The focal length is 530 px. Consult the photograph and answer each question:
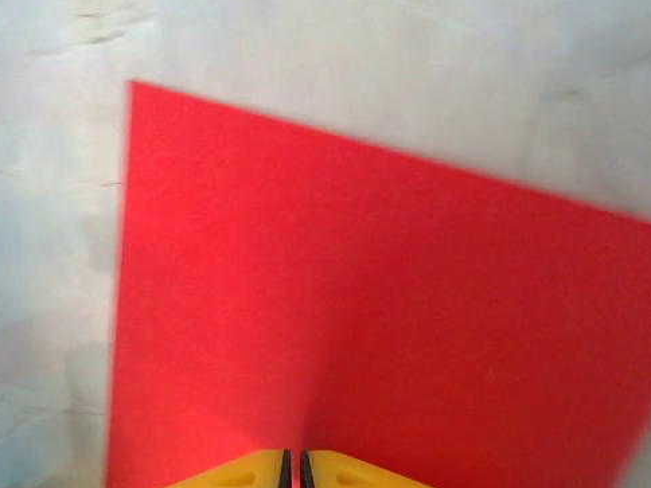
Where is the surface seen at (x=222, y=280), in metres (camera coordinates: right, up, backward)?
(-0.019, -0.007, -0.096)

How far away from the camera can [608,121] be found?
0.065 m

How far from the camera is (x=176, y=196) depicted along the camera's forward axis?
0.321ft

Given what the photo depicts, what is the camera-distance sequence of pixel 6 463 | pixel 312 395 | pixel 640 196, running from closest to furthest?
pixel 640 196
pixel 312 395
pixel 6 463

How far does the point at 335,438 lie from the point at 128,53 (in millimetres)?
79

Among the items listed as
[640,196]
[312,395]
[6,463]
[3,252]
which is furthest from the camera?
[6,463]

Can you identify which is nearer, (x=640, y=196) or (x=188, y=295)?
(x=640, y=196)

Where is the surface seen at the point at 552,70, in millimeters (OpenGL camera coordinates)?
(27, 21, -67)

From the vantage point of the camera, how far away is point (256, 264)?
0.091 m

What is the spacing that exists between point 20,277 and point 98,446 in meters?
0.048

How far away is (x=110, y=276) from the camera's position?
11.2 centimetres

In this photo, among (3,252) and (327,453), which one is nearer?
(327,453)

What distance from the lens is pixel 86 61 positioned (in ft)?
0.336

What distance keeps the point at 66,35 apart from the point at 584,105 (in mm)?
94

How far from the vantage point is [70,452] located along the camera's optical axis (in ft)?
0.440

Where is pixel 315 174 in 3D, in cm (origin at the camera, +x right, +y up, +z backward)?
(-0.2, 1.1, -8.3)

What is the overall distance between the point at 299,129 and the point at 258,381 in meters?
0.045

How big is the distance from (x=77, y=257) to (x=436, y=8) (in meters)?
0.090

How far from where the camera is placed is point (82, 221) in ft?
0.369

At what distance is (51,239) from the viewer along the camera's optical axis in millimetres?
119

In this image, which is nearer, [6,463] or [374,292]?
[374,292]

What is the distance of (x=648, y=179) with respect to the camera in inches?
2.52
